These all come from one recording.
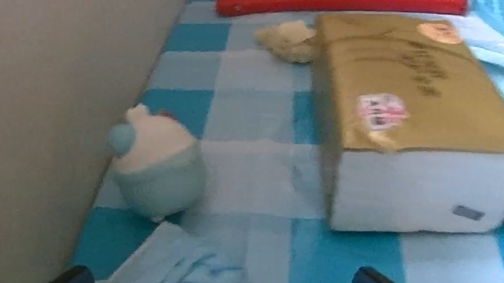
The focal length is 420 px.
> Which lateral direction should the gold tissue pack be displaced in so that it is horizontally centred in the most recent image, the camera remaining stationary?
left
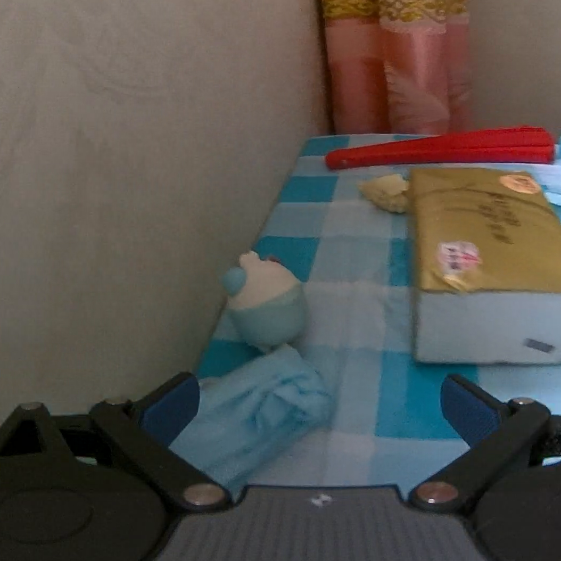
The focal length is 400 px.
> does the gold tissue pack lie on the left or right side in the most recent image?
right
